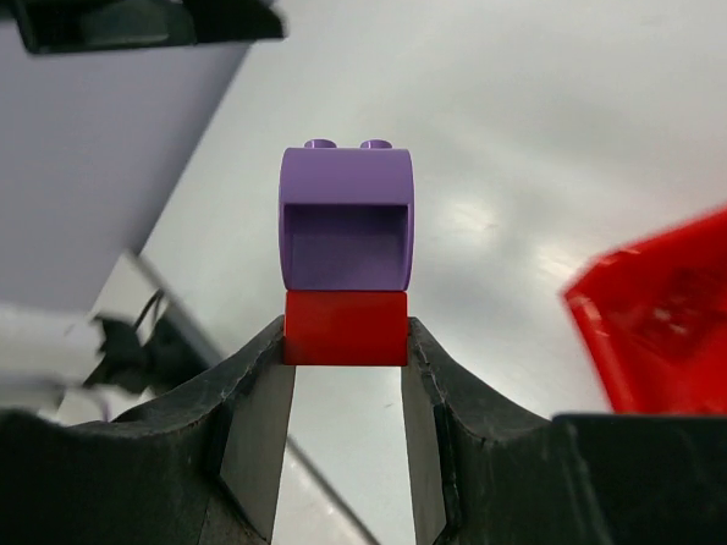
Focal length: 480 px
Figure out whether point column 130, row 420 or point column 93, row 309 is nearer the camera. Point column 130, row 420
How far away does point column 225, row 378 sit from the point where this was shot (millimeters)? Around 93 millimetres
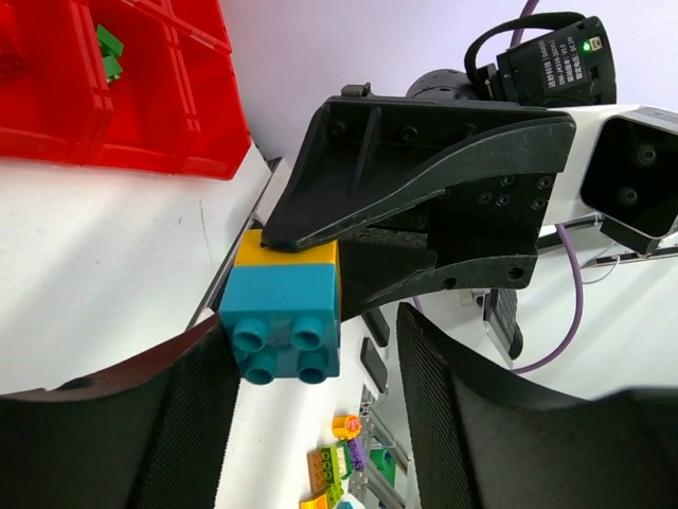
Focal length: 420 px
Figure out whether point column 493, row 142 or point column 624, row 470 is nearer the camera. Point column 624, row 470
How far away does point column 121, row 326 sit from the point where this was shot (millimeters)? Around 441 millimetres
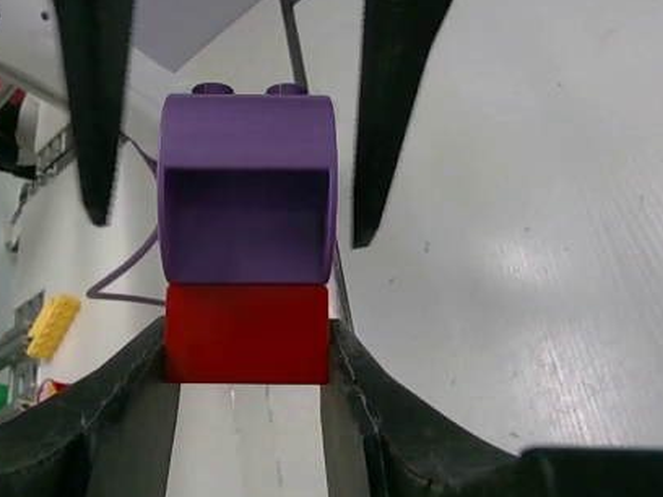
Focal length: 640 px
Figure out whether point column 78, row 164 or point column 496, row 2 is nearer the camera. Point column 78, row 164
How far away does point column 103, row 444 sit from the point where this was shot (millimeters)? Around 78 millimetres
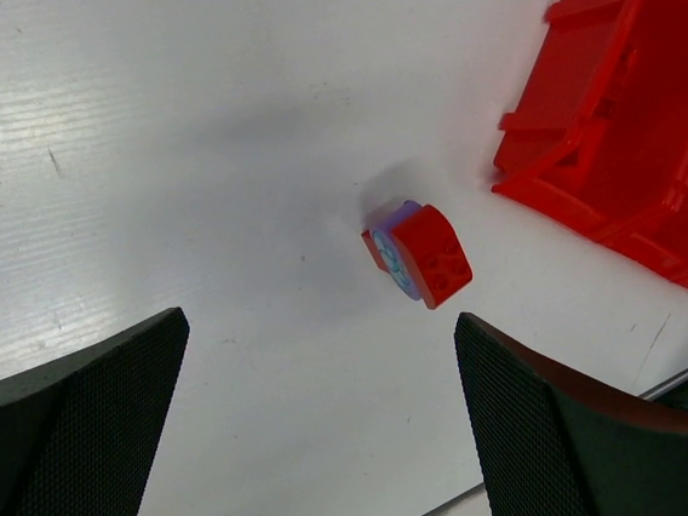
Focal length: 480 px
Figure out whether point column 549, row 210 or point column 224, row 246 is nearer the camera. Point column 224, row 246
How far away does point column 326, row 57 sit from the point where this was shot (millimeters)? Around 311 millimetres
